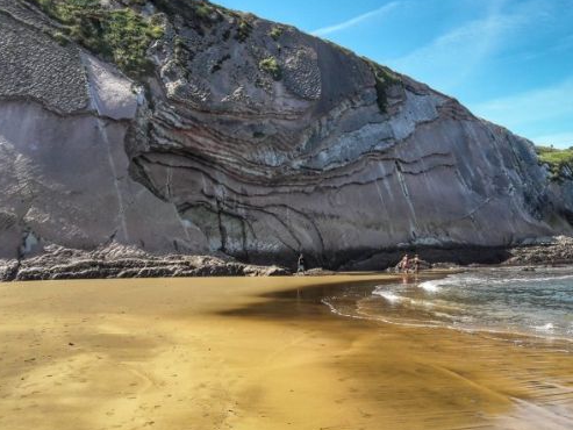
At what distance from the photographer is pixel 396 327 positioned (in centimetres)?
902

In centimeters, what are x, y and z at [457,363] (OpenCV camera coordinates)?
(208, 180, 616)

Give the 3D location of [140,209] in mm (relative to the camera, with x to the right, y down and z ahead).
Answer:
(-5734, -185, 21024)

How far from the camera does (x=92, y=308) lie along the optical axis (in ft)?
33.9

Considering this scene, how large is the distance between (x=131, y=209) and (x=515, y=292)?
1422cm

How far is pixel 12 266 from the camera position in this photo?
17.4 metres

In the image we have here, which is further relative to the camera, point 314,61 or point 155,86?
point 314,61

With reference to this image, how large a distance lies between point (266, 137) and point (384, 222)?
8.36 meters

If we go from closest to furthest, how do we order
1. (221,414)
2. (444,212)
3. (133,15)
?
1. (221,414)
2. (133,15)
3. (444,212)

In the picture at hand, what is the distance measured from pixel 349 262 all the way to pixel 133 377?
22.9 metres

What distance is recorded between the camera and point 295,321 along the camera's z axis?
976cm

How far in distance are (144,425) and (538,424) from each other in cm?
303

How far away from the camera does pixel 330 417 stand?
13.7 feet

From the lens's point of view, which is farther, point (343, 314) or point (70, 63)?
point (70, 63)

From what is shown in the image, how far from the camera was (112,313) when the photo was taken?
32.0 ft

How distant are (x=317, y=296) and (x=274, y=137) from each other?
44.4 feet

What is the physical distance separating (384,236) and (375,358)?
2300cm

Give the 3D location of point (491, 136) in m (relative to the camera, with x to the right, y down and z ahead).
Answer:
(15.36, -5.89, 38.69)

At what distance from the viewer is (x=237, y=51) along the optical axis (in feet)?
89.4

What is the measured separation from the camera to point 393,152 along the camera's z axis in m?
31.2

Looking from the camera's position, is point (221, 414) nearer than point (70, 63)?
Yes

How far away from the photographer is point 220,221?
24806mm

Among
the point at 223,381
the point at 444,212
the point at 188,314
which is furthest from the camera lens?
the point at 444,212
